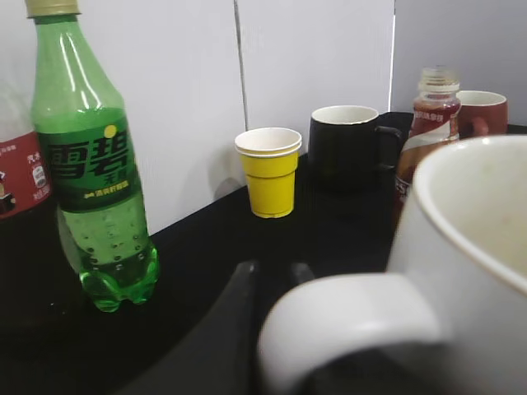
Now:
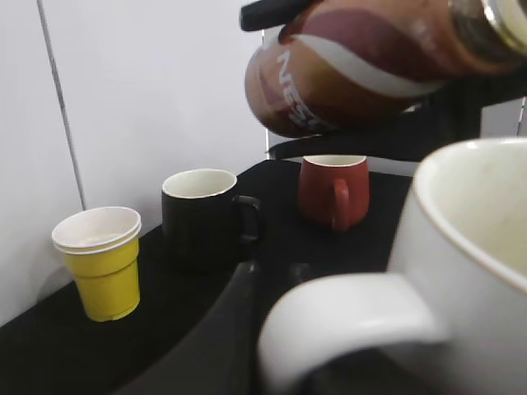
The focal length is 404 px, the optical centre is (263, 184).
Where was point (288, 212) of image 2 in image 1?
hidden
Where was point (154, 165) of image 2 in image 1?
[298, 103]
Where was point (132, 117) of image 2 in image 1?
[286, 57]
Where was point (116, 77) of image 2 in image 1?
[277, 20]
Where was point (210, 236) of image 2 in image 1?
[352, 160]
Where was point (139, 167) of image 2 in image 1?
[287, 103]
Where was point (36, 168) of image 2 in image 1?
[219, 92]
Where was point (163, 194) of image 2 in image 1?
[312, 121]
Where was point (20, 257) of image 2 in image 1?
[204, 163]
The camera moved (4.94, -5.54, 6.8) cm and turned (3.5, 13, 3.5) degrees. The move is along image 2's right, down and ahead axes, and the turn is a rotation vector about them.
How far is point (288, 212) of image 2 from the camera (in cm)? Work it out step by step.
Same point in image 1: hidden, so can't triangulate
Estimated depth ≈ 55.0 cm
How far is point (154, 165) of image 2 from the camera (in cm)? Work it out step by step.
Same point in image 1: (298, 103)
Lens distortion: small
Without the rotation = (298, 103) rotated by (-3.5, -13, -3.5) degrees = (202, 129)
Shift in x = 202 - 154 = 48 px
Pixels from centre = 202 - 263 = -61 px
Depth = (focal length · move right - pixels from centre · move ahead) / shift = (404 · 4.94 - (-61) · 6.8) / 48 = (1995.76 - (-414.8)) / 48 = 2410.56 / 48 = 50.2 cm
